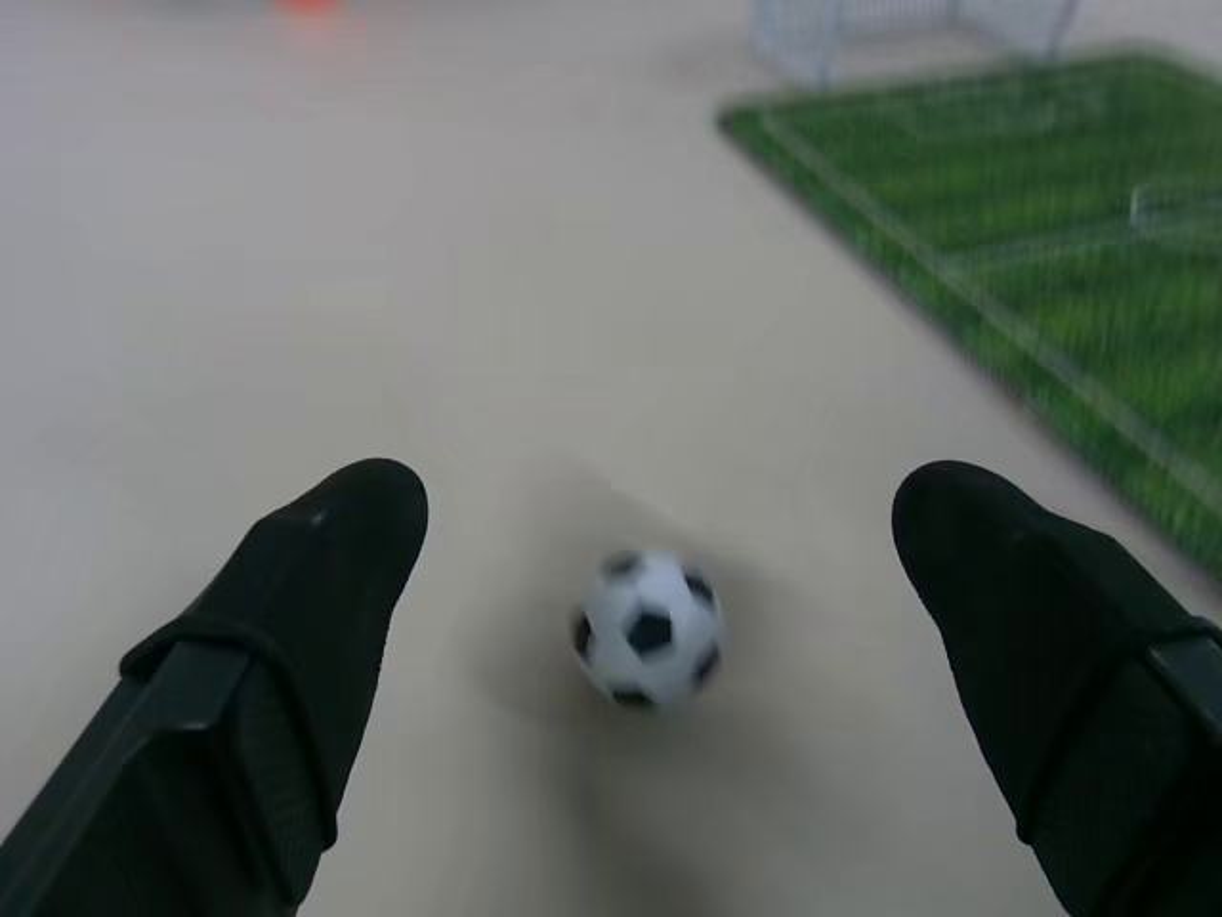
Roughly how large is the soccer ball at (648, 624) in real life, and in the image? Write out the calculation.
True size ≈ 2.3 cm
Edges: (648, 553), (648, 707)
Apparent size = 707 - 553 = 154 px
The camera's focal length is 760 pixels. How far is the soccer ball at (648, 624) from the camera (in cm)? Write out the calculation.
Depth = focal length × true size / apparent size = 760 × 2.3 / 154 = 11.4 cm
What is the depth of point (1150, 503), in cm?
14.2
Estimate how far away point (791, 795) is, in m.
0.10
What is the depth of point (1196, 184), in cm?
23.0
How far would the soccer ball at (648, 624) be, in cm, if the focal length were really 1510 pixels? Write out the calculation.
Depth = focal length × true size / apparent size = 1510 × 2.3 / 154 = 22.6 cm
